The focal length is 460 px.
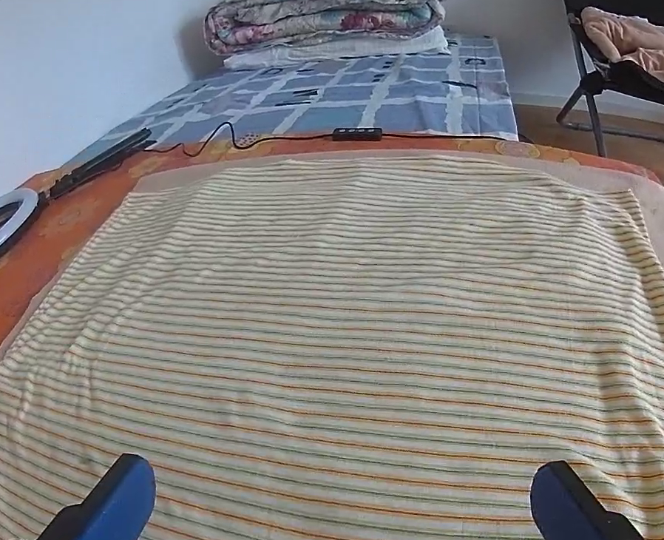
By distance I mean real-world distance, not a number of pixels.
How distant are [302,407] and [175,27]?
1.460 metres

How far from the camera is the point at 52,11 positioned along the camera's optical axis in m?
0.833

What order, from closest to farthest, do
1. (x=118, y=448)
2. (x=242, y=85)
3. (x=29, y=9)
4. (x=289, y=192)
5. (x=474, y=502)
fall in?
(x=474, y=502) → (x=118, y=448) → (x=289, y=192) → (x=29, y=9) → (x=242, y=85)

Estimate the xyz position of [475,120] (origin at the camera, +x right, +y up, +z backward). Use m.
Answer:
(0.234, 0.251, -0.700)

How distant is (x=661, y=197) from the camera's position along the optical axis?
42.3 centimetres

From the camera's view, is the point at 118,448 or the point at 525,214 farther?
the point at 525,214

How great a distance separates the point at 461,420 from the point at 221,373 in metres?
0.159

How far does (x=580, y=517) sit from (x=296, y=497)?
17.5cm

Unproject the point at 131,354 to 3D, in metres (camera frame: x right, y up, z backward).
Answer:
(-0.155, -0.062, -0.323)

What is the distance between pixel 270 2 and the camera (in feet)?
3.938

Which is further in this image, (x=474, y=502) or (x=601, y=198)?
(x=601, y=198)

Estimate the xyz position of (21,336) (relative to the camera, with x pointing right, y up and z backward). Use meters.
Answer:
(-0.297, -0.054, -0.359)

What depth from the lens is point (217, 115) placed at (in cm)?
93.6

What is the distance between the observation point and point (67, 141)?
0.969 metres

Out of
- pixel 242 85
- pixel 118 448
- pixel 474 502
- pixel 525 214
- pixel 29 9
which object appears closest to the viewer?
pixel 474 502

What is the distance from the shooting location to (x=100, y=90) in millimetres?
1053

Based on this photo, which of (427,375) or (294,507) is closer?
(294,507)

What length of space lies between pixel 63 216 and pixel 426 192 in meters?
0.525

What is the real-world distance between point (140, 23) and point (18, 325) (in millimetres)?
1134

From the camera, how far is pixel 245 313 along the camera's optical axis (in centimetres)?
33.8

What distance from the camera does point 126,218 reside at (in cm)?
50.8

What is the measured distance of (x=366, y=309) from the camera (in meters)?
0.323

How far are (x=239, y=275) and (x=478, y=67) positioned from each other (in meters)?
0.950
